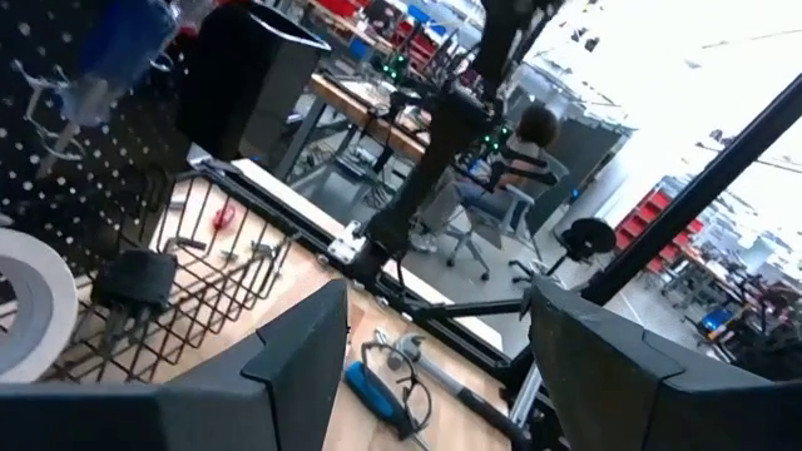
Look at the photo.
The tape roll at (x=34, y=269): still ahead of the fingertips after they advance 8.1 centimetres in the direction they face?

yes

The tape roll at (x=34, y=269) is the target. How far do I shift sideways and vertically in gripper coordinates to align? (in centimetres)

28 to the left, 7 down

